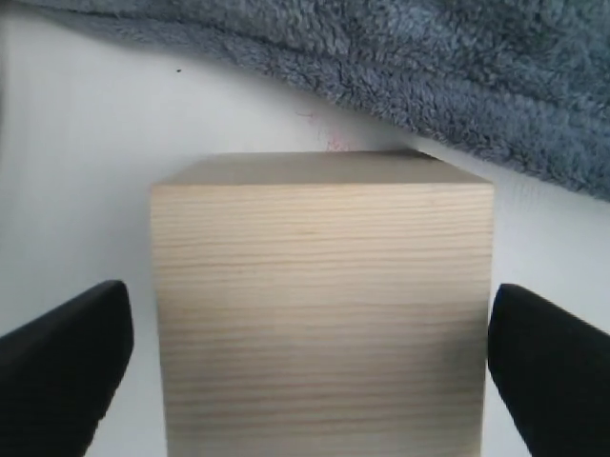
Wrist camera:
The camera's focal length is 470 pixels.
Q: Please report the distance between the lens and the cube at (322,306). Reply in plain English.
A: The camera is separated from the cube at (322,306) by 10.9 cm.
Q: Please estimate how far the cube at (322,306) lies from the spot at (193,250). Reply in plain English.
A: Going straight from the cube at (322,306) to the spot at (193,250) covers 3.2 cm.
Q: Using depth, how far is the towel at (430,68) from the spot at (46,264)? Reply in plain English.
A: Taking depth into account, the towel at (430,68) and the spot at (46,264) are 16.5 cm apart.
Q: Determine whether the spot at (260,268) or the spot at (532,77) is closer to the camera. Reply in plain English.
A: Between the spot at (260,268) and the spot at (532,77), the lens is nearest to the spot at (260,268).
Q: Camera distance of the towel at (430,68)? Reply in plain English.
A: The depth of the towel at (430,68) is 13.4 cm.
